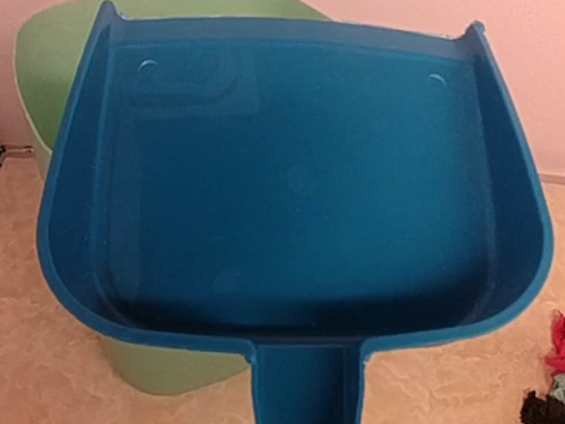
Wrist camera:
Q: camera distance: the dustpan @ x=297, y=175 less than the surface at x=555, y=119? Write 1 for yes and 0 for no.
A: 1
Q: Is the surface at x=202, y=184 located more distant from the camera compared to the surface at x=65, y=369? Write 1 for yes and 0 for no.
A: 0
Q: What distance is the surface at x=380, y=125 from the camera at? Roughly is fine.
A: 130 millimeters or so.
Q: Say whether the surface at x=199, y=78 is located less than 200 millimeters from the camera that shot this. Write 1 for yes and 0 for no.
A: 1
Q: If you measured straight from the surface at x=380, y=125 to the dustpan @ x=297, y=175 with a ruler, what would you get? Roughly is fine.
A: About 27 millimeters, straight-line.
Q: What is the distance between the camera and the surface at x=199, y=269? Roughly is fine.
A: Approximately 115 millimeters.
